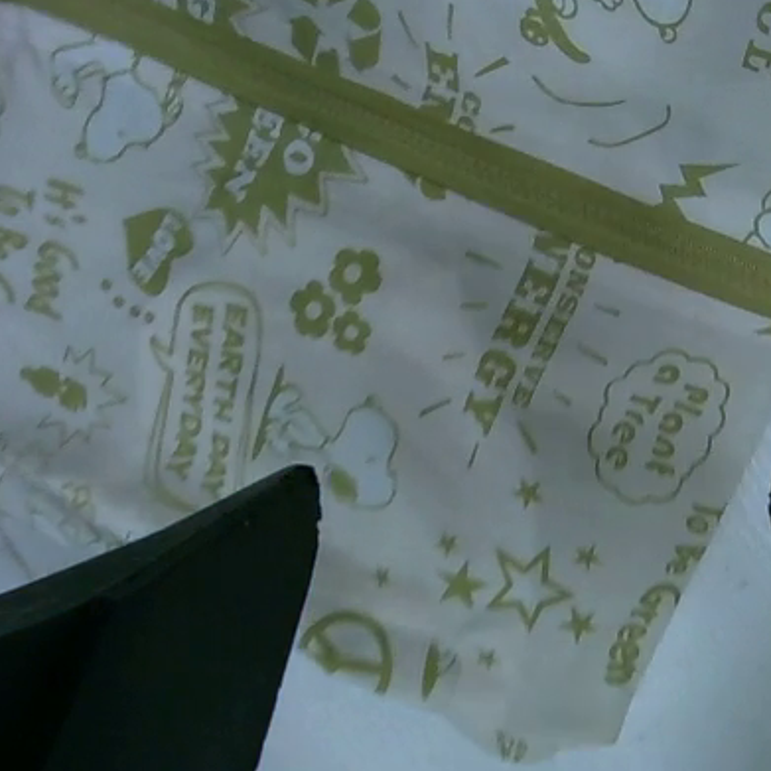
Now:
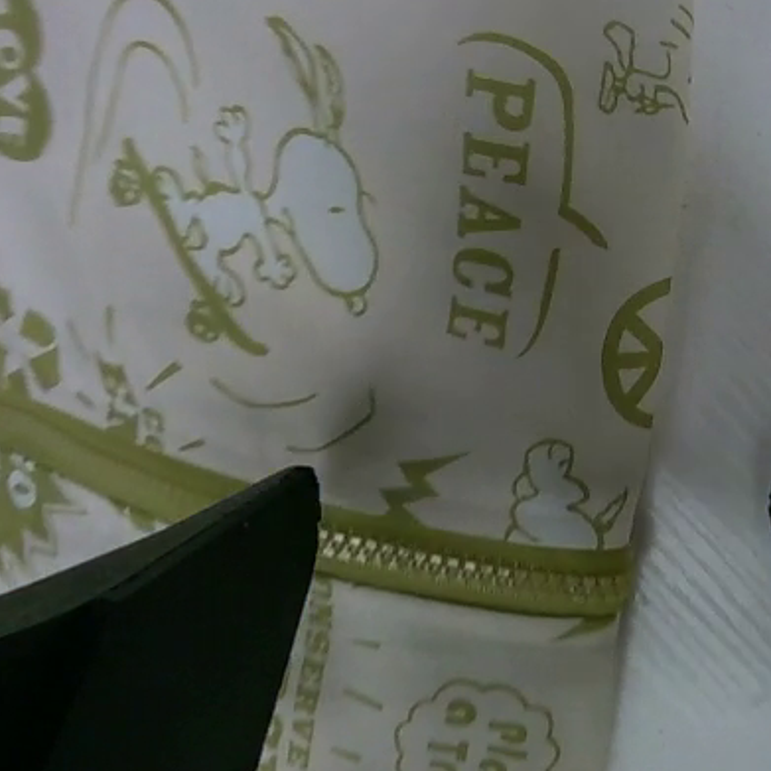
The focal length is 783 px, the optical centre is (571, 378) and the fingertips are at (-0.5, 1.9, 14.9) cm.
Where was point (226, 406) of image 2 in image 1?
[541, 99]
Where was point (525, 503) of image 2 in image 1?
[768, 215]
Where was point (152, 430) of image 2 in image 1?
[468, 112]
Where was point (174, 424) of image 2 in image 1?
[488, 110]
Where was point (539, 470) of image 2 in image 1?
out of view
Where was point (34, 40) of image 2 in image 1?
out of view
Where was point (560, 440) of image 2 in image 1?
out of view
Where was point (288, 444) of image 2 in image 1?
[591, 138]
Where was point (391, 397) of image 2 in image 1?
[685, 111]
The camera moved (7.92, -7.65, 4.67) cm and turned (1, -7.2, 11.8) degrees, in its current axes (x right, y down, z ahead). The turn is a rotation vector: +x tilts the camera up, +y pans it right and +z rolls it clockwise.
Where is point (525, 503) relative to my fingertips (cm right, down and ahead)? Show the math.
In image 1: (768, 215)
Lens distortion: small
With the camera's turn undone = (768, 215) rotated by (-1, 7.2, -11.8) degrees = (837, 175)
Shift in y = 175 - 503 = -328 px
Pixels from centre = 175 - 378 = -203 px
Depth = (focal length * move down - pixels from centre * move ahead) / shift = (783 * (-7.65) - (-203) * 4.67) / (-328) = (-5989.95 - (-948.01)) / (-328) = -5041.94 / (-328) = 15.4 cm
Right of the camera = (x - centre x) * depth / focal length = (525 - 571) * 15.4 / 783 = -0.9 cm
Down from the camera = (y - centre y) * depth / focal length = (503 - 378) * 15.4 / 783 = 2.5 cm
Offset = (right, down, depth) - fingertips = (-0.9, 2.5, 15.4) - (-0.5, 1.9, 14.9) = (-0.4, 0.6, 0.5) cm
Would closing now pinch that exact spot? yes
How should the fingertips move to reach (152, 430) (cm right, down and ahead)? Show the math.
In image 1: (468, 112)
Lens distortion: small
With the camera's turn undone = (468, 112) rotated by (-1, 7.2, -11.8) degrees = (517, 146)
Shift in x = 517 - 152 = 365 px
Pixels from centre = 517 - 571 = -54 px
Depth = (focal length * move right - pixels from centre * move ahead) / shift = (783 * 7.92 - (-54) * 4.67) / 365 = (6201.36 - (-252.18)) / 365 = 6453.54 / 365 = 17.7 cm
Right of the camera = (x - centre x) * depth / focal length = (152 - 571) * 17.7 / 783 = -9.5 cm
Down from the camera = (y - centre y) * depth / focal length = (430 - 378) * 17.7 / 783 = 1.2 cm
Offset = (right, down, depth) - fingertips = (-9.5, 1.2, 17.7) - (-0.5, 1.9, 14.9) = (-9.0, -0.7, 2.8) cm
Would closing now pinch that exact spot? no
